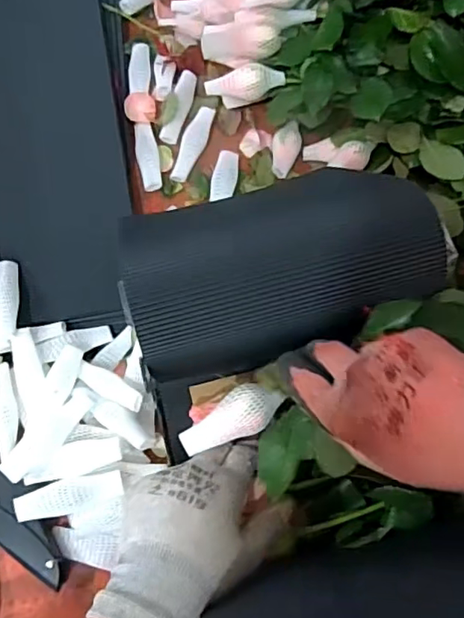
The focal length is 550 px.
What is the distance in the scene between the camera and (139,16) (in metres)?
0.683

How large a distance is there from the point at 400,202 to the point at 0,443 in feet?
1.285

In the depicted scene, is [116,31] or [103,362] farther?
[116,31]

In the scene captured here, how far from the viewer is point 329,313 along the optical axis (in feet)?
1.241

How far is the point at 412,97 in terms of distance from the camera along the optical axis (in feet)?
1.894

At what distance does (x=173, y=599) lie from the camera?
12.49 inches

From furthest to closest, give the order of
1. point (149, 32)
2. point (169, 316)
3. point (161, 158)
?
point (149, 32), point (161, 158), point (169, 316)

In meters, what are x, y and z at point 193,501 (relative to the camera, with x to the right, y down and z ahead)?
(-0.025, 0.123, 0.347)

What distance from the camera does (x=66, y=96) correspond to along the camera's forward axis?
60.5cm

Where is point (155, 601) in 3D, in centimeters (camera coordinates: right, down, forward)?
(-4.4, 16.9, 31.3)

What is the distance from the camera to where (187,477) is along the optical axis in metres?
0.357

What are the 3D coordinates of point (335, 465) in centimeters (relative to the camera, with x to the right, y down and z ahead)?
(7.2, 11.0, 38.7)

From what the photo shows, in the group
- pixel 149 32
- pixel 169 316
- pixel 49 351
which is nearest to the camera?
pixel 169 316

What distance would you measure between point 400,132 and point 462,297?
0.857 feet

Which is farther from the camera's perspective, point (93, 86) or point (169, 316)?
point (93, 86)

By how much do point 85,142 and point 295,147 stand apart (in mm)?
228

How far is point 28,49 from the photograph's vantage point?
613mm

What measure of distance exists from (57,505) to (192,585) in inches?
6.93

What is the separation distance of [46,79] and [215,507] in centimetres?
50.1

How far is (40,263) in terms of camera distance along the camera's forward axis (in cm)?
54.3

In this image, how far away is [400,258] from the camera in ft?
1.221

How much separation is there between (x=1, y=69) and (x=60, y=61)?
0.064 metres

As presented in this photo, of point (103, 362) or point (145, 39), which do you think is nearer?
point (103, 362)
